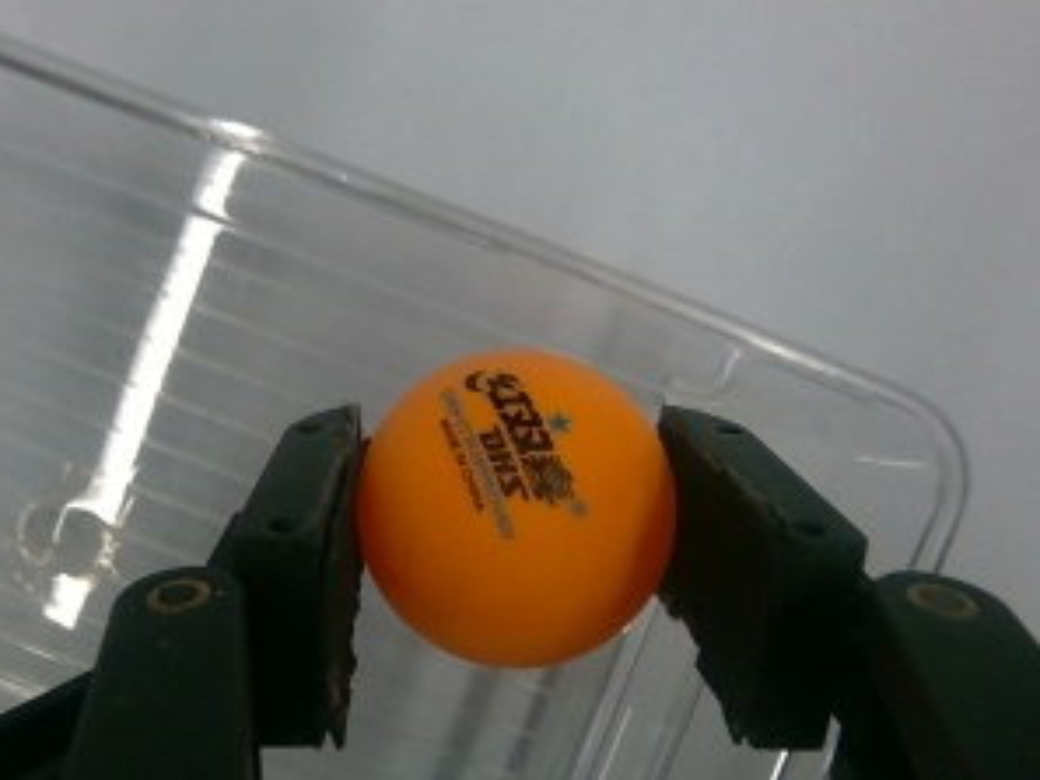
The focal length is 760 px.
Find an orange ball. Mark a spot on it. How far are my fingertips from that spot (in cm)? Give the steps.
Where the fingertips would meet: pixel (509, 470), depth ≈ 11.4 cm
Orange ball: pixel (512, 491), depth ≈ 6.9 cm
Ahead = object depth − fingertip depth = 6.9 − 11.4 = -4.5 cm
Right of the fingertips ≈ -0.3 cm
Down from the fingertips ≈ -0.1 cm
Straight-line distance = √(ahead² + right² + down²) = √((-4.5)² + (-0.3)² + (-0.1)²) = 4.5 cm
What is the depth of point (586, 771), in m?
0.176
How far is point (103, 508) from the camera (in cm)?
17.1
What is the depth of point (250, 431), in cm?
16.9
